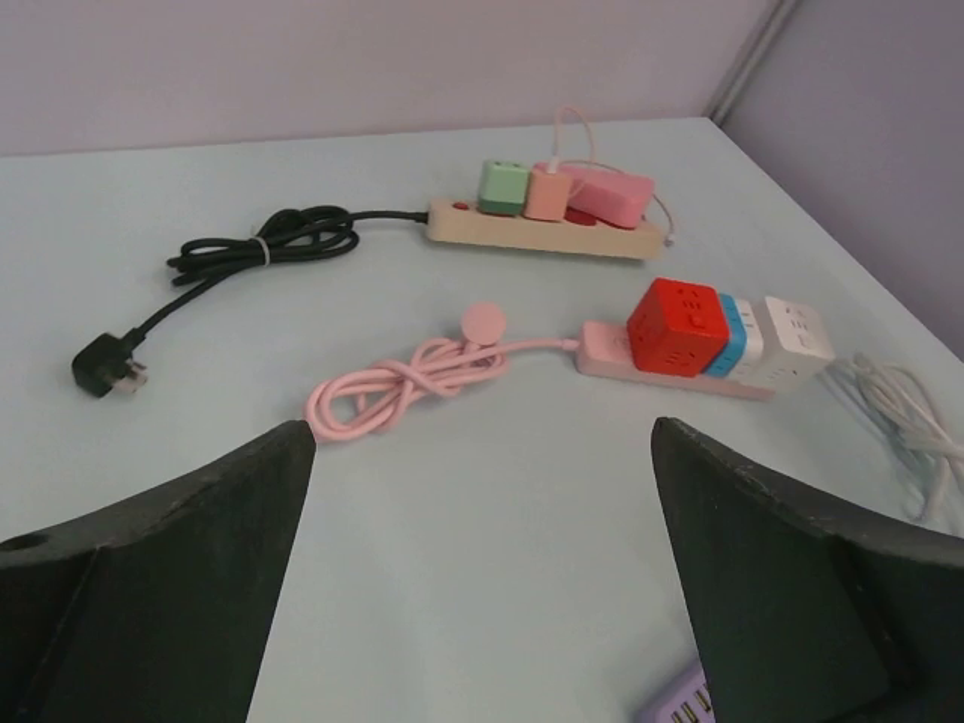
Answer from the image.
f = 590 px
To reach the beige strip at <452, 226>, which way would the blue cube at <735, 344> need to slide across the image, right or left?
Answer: Left
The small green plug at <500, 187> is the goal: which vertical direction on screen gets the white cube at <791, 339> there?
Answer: Up
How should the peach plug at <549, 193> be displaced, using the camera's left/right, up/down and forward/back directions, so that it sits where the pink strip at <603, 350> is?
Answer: Right 4.2 cm / down 15.2 cm / back 5.0 cm
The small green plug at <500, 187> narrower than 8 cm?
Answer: Yep
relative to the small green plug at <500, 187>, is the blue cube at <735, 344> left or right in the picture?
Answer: Right
